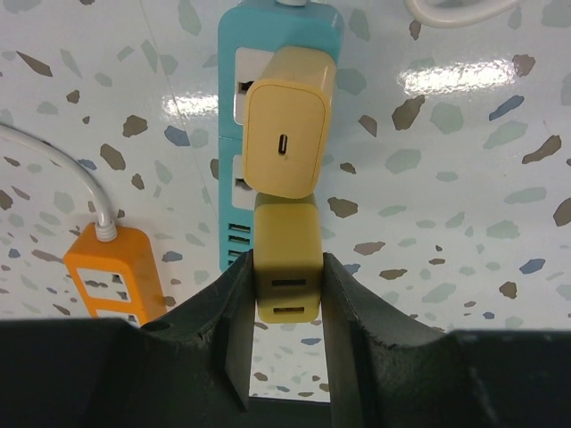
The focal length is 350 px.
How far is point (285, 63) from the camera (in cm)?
11.4
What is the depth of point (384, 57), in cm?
16.2
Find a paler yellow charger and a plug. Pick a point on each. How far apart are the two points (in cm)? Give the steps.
Paler yellow charger: pixel (287, 134), depth ≈ 11.4 cm
Plug: pixel (285, 245), depth ≈ 13.1 cm
Difference in the image plane ≈ 3.7 cm
Depth difference = 13.1 − 11.4 = 1.7 cm
Total distance = √(difference in the image plane² + depth difference²) = √(3.7² + 1.7²) = 4.1 cm
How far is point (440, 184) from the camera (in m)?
0.201
